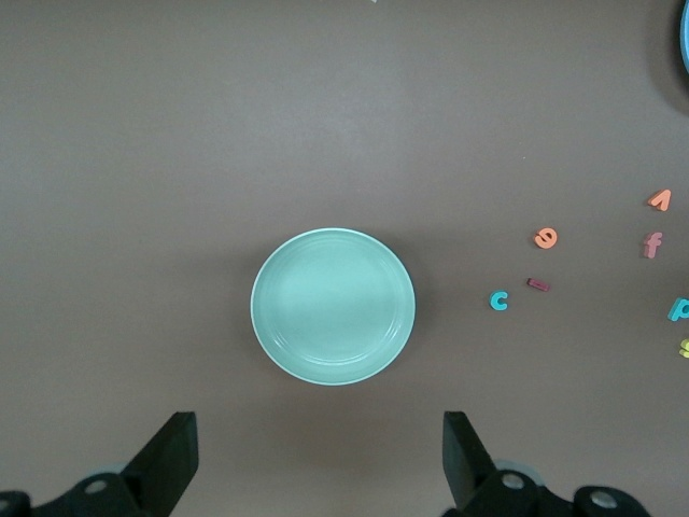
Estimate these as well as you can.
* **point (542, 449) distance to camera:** 577mm.
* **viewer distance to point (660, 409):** 570mm.
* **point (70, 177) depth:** 488mm.
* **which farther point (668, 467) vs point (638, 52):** Point (668, 467).
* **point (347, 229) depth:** 489mm.
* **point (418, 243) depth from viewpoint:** 515mm.
